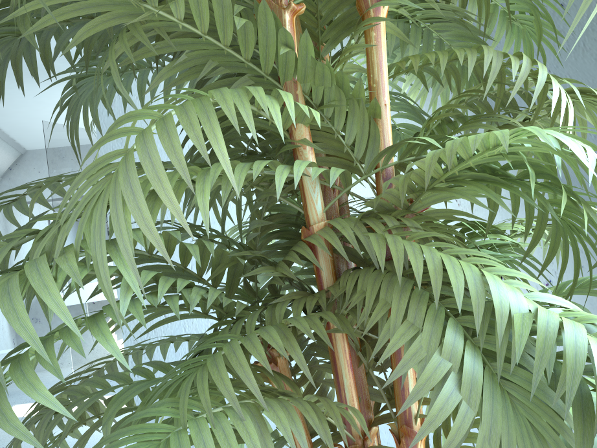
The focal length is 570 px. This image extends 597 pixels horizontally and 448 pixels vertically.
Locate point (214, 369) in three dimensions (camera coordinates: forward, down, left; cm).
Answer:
(49, 12, 7)

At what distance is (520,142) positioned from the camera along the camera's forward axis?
21.3 inches

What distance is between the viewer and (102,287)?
1.48 ft

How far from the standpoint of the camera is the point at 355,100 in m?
0.62

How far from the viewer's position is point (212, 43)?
0.59 m

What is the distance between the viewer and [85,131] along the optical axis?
1677 mm

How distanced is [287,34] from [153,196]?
204mm

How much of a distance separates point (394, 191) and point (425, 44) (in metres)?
0.36

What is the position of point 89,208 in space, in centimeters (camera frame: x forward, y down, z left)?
(46, -1, 17)

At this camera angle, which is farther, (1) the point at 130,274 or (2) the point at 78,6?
(2) the point at 78,6

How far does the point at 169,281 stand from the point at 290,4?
1.05 feet

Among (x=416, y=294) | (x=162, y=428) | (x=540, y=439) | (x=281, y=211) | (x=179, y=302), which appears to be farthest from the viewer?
(x=179, y=302)

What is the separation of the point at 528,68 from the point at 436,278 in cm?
31

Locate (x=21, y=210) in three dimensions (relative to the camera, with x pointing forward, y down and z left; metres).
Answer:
(0.79, -0.02, 0.38)

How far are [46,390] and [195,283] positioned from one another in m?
1.29

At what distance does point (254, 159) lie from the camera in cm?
81

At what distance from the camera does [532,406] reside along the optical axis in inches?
16.9

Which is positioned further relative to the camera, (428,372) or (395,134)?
(395,134)

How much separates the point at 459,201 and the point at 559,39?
586 millimetres

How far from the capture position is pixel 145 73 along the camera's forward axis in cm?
90

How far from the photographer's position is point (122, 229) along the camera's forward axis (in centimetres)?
42

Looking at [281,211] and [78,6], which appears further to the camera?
[281,211]

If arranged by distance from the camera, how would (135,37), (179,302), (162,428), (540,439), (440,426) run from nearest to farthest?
(540,439) → (162,428) → (135,37) → (440,426) → (179,302)
